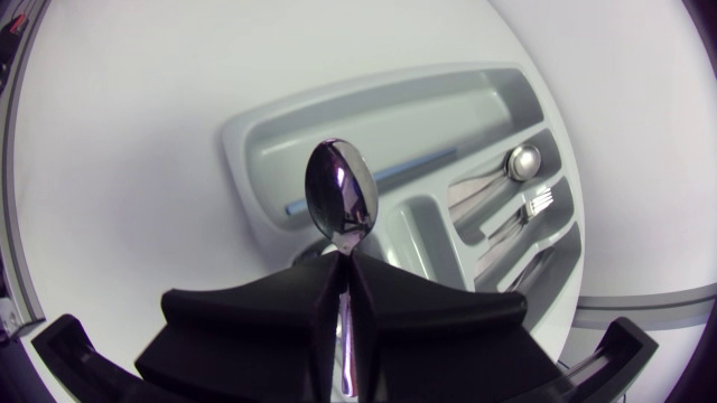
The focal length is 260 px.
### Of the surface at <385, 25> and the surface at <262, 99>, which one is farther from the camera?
I think the surface at <385, 25>.

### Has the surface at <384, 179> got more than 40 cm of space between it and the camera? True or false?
False

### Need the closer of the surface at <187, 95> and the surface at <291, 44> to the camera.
That would be the surface at <187, 95>.

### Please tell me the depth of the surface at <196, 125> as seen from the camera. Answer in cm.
Roughly 16.8 cm.

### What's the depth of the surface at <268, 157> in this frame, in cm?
18.2 cm or so.

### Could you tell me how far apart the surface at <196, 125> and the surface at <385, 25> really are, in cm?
The distance is about 23.4 cm.

